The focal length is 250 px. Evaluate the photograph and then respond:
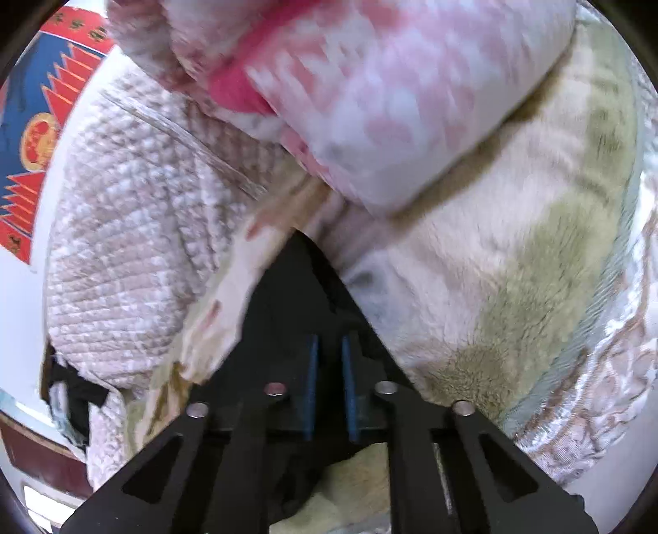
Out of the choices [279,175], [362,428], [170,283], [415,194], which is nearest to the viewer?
[362,428]

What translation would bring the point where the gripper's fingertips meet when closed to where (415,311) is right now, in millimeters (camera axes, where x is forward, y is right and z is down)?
(12, 50, -15)

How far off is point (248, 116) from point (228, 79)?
5.00 inches

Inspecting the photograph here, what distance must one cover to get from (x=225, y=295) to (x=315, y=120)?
13.59 inches

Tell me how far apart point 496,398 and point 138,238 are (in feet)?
1.936

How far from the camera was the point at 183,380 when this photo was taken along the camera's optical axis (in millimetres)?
421

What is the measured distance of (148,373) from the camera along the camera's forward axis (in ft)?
1.831

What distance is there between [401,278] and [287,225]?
0.202 metres

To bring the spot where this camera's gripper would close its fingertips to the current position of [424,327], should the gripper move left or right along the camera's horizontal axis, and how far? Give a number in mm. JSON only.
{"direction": "right", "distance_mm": 54}

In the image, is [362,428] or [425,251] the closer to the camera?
[362,428]

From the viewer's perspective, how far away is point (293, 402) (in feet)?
0.245

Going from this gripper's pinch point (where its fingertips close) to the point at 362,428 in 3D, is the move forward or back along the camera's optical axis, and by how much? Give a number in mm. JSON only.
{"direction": "back", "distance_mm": 66}

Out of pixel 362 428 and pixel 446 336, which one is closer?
pixel 362 428

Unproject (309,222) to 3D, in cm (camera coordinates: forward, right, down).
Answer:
(28.5, -2.0, -6.0)

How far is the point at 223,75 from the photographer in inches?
8.13

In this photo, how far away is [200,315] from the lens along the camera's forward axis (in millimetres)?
435

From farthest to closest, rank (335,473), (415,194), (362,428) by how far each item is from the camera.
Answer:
(415,194) > (335,473) > (362,428)

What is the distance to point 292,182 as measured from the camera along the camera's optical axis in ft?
1.208

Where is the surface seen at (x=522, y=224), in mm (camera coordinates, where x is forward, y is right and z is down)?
(103, 104, -27)

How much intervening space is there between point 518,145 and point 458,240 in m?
0.090

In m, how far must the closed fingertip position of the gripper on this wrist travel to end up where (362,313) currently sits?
0.036

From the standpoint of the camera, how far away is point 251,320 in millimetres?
219

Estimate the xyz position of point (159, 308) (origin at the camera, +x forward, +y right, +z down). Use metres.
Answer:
(0.493, -0.390, 0.078)

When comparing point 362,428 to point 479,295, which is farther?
point 479,295

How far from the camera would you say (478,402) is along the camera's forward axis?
0.324ft

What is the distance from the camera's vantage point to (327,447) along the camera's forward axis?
0.116 meters

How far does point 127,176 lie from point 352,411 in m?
0.534
